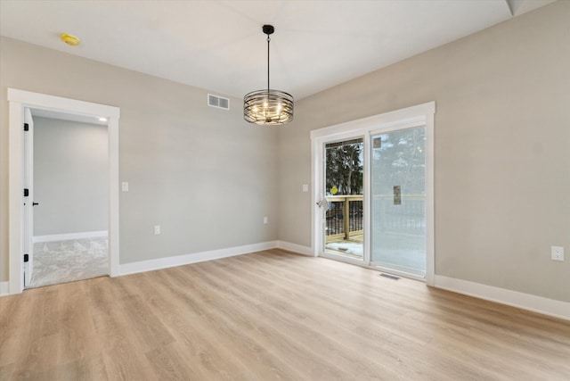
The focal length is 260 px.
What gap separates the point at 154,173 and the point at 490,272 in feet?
15.0

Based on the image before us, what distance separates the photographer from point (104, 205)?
7.06 meters

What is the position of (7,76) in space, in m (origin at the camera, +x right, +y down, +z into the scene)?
(-3.25, -1.34, 3.08)

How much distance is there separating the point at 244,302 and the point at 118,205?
2382 mm

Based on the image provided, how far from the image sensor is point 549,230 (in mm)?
2523

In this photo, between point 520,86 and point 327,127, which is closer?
point 520,86

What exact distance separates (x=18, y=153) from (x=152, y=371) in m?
3.14

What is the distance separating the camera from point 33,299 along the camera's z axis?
2914 mm

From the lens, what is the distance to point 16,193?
310 cm

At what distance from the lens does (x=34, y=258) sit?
464 centimetres

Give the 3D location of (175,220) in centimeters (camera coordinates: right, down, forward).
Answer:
(-178, 49, 429)

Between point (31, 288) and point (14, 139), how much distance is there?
180cm

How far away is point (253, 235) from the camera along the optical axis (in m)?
5.24

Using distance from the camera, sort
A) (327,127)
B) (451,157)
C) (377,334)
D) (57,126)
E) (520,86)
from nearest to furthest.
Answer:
(377,334) → (520,86) → (451,157) → (327,127) → (57,126)

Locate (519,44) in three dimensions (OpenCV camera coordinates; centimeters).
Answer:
(240, -149, 269)

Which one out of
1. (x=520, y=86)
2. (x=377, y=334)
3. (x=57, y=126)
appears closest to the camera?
(x=377, y=334)

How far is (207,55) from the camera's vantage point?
3.48 meters

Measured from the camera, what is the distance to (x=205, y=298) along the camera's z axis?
294 cm

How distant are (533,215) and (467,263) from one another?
2.67 feet

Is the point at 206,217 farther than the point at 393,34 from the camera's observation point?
Yes

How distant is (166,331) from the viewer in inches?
87.8

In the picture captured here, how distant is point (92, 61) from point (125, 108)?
0.68 m

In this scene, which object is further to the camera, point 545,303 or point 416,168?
point 416,168
